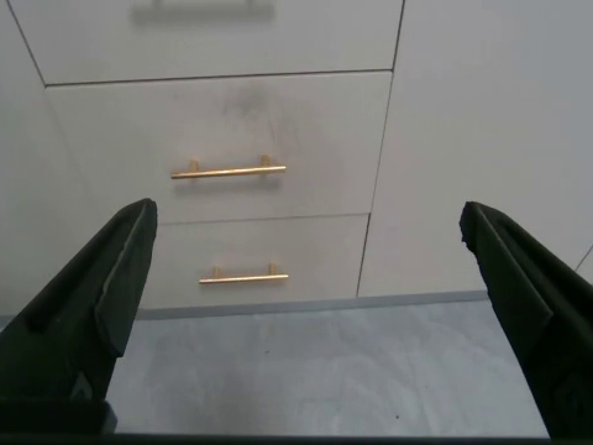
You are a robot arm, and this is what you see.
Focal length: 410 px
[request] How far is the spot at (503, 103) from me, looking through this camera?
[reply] 519 millimetres
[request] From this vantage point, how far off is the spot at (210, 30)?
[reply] 424 millimetres
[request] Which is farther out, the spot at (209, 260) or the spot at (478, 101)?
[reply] The spot at (209, 260)
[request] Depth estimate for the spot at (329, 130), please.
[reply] 525 millimetres
